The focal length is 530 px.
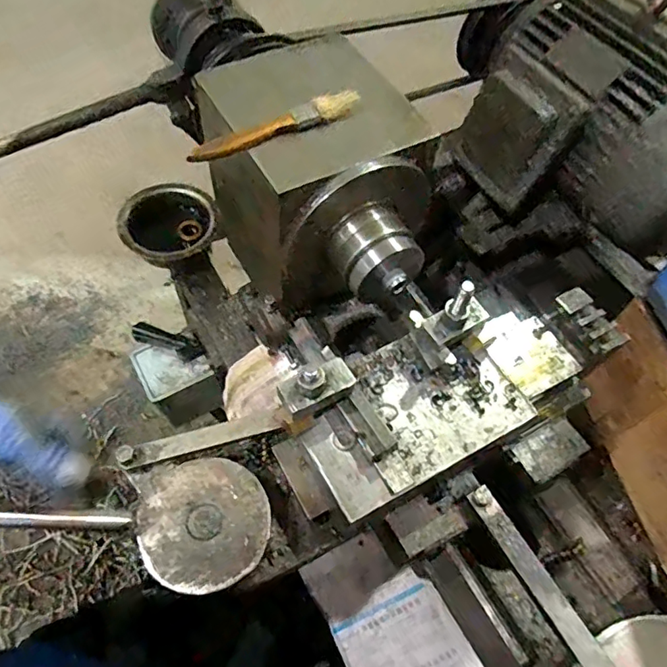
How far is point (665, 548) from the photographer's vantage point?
0.549 m

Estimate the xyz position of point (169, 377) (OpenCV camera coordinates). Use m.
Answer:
(-0.226, 0.061, 0.708)

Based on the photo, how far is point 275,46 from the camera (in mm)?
517

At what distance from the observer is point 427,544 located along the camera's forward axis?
1.393ft

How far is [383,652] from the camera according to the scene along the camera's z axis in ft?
1.609

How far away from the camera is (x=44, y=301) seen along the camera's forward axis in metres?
1.528

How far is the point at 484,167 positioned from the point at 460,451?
39.4 centimetres

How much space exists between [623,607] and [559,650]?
65 millimetres

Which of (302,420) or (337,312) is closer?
(302,420)

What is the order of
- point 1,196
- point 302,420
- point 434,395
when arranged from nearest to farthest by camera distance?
point 302,420 < point 434,395 < point 1,196

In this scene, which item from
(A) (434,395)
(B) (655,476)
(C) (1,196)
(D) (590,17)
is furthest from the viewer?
(C) (1,196)

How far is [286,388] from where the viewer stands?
37.7 centimetres

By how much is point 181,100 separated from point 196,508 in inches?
17.75

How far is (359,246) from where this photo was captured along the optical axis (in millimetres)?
444

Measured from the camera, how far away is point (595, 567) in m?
0.448

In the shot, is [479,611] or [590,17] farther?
[590,17]

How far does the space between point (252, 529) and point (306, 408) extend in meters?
0.102

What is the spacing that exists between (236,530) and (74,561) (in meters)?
1.005

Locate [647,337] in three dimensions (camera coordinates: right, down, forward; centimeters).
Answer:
(31.1, 0.5, 54.1)

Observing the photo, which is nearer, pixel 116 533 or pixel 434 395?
pixel 434 395

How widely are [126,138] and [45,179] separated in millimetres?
307

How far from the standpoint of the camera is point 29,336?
150.0 centimetres

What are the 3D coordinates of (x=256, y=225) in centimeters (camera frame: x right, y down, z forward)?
(-8.0, -11.1, 54.5)
